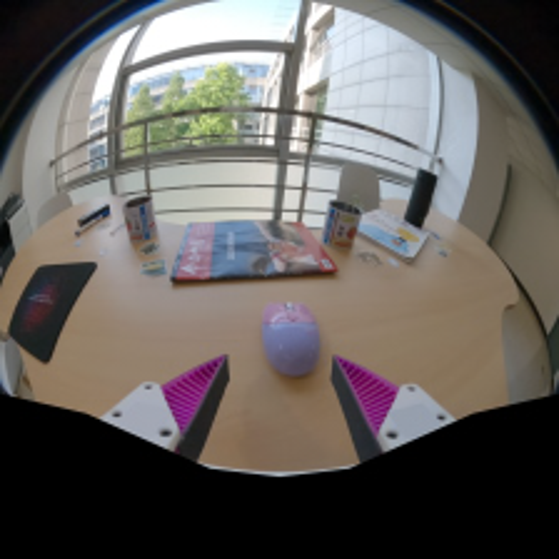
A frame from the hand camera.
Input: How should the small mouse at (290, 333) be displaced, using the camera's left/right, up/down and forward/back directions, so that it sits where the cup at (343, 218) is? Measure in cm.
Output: Right by 11.2cm, up by 17.6cm, forward by 17.9cm.
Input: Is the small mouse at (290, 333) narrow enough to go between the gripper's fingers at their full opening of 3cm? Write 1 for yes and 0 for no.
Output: 0
